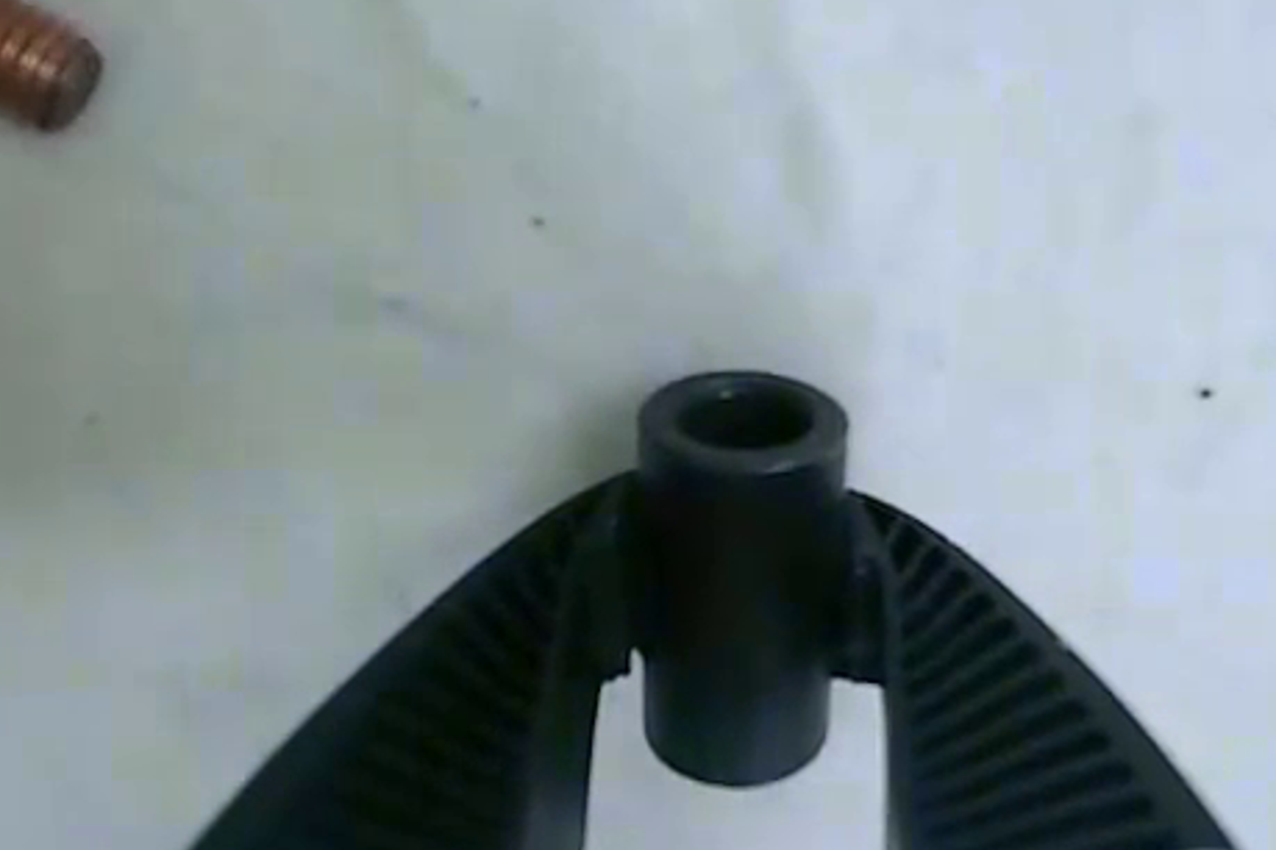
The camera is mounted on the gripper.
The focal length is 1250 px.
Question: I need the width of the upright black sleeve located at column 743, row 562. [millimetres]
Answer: About 22 millimetres

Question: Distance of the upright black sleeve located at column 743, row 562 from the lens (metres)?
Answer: About 0.11 metres

